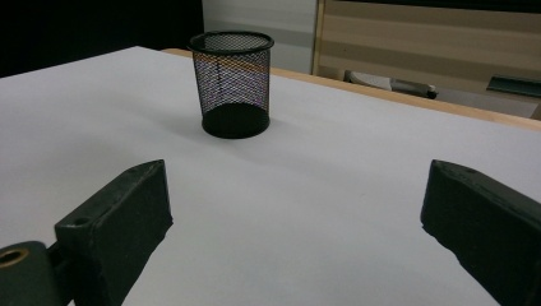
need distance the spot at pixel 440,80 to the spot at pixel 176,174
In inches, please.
~54.6 inches
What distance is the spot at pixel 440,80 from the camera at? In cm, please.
Roughly 127.4 centimeters from the viewpoint.
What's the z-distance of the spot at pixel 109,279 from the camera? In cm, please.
Maybe 6.0 centimeters.
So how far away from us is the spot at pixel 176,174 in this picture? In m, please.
Roughly 0.259 meters from the viewpoint.
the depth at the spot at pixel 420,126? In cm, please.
The depth is 34.0 centimeters.
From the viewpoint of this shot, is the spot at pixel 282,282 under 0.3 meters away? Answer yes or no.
yes
